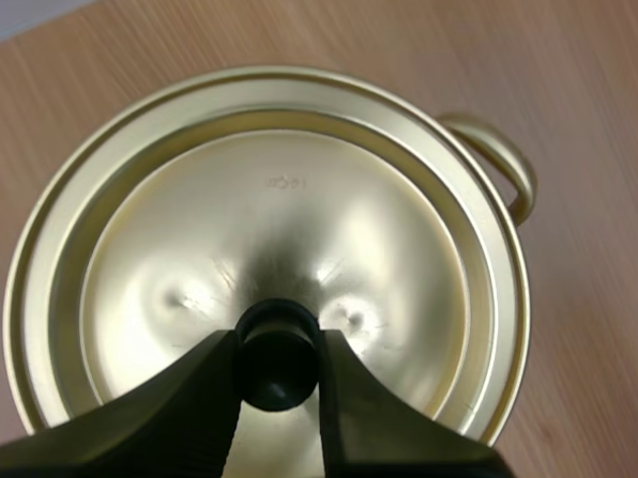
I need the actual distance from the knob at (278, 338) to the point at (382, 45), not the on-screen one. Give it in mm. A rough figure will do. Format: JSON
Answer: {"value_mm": 182}
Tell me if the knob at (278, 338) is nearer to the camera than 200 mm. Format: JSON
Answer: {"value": true}
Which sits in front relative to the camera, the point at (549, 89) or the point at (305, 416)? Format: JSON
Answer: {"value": "point at (305, 416)"}
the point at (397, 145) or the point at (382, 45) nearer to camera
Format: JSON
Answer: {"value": "point at (397, 145)"}
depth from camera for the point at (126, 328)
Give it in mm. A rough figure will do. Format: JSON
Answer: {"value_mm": 137}
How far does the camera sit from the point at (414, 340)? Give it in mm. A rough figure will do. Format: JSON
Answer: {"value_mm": 142}
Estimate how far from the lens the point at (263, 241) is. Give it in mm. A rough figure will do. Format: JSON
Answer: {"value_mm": 138}
